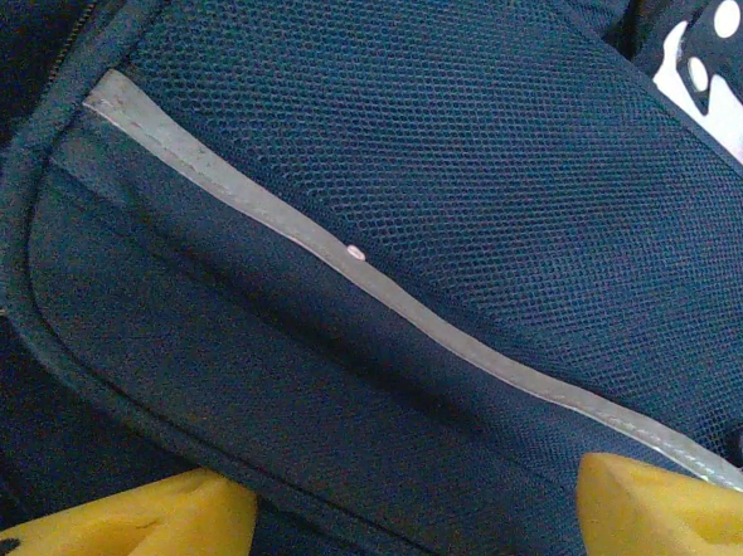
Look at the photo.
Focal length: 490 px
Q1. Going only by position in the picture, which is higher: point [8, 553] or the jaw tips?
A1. The jaw tips are higher in the picture.

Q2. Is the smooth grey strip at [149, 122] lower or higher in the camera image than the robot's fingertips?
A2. The smooth grey strip at [149, 122] is higher in the camera image.

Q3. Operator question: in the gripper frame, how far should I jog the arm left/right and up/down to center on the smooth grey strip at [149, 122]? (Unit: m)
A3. It's 0.048 meters left and 0.063 meters up in the gripper's frame.

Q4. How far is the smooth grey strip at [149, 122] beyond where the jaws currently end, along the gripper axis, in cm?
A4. 2.3 centimeters ahead.

